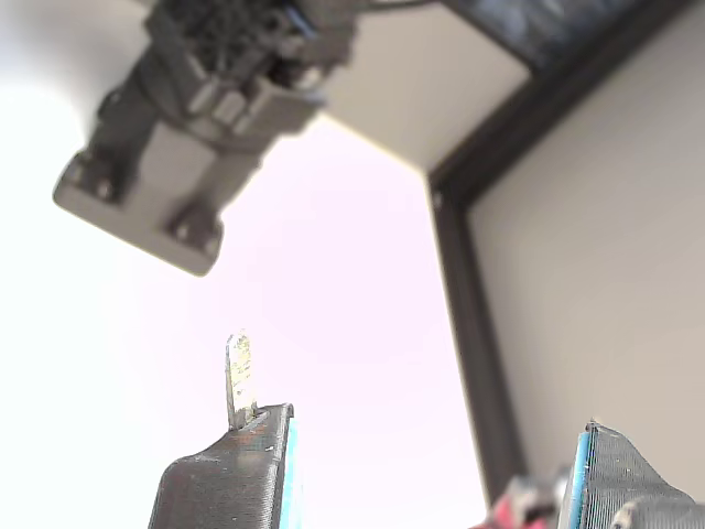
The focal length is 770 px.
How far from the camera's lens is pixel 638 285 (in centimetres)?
73.0

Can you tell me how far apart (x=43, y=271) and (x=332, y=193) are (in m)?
0.354

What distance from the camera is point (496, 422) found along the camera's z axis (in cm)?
68.7

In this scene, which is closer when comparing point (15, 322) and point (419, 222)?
point (15, 322)

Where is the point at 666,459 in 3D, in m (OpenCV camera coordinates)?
(0.278, 0.163, 0.631)

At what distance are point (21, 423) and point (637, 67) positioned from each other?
29.92 inches

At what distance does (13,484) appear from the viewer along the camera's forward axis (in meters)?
0.350

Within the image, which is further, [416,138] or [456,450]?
[416,138]

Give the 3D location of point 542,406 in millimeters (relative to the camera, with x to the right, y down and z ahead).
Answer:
(187, 131, 777)

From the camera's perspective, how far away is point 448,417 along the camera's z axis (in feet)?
2.142

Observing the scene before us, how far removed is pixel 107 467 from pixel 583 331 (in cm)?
53.1

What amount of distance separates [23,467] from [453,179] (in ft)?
2.346

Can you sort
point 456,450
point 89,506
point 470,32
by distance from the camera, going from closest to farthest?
point 89,506 → point 456,450 → point 470,32

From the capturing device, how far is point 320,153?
791 millimetres

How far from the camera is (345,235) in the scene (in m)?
0.722

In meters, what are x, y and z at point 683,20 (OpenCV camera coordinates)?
(0.383, -0.315, 0.781)

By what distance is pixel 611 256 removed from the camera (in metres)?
0.771

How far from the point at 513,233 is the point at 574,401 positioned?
247mm

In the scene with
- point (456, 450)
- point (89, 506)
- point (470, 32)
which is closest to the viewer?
point (89, 506)

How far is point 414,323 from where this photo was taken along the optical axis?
0.707 m

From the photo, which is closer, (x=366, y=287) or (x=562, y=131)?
(x=366, y=287)

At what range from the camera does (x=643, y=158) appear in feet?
2.538

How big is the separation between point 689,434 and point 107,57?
0.649 meters
